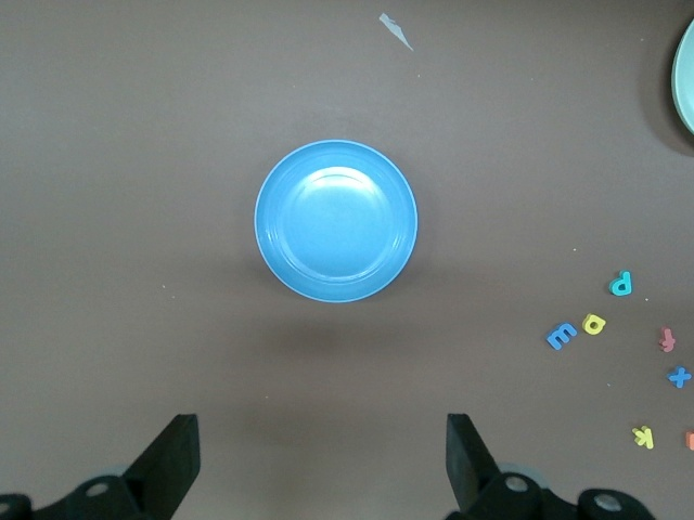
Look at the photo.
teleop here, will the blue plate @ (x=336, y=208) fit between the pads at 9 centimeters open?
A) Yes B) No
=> B) No
